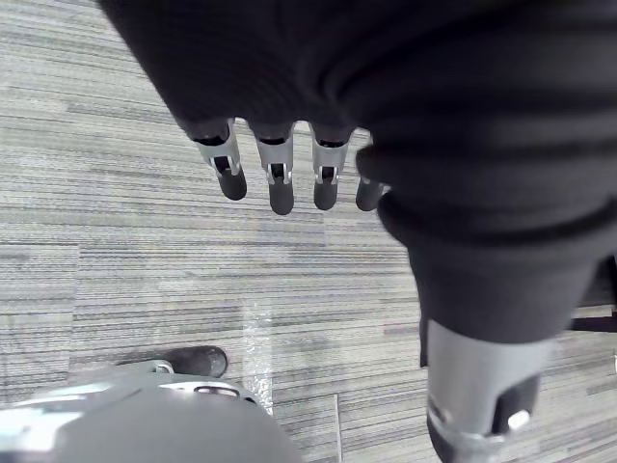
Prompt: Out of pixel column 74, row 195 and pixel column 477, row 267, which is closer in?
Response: pixel column 477, row 267

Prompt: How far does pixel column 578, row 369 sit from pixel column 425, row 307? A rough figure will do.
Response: about 1191 mm

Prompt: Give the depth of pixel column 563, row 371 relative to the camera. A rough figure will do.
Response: about 860 mm

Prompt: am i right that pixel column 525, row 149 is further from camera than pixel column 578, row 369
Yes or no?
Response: no

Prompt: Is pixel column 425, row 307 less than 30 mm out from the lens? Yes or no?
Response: no

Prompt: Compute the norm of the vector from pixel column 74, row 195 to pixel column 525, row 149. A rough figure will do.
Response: about 642 mm

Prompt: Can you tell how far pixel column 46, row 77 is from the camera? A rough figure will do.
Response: about 515 mm

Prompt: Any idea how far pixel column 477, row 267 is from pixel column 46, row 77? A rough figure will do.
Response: about 748 mm

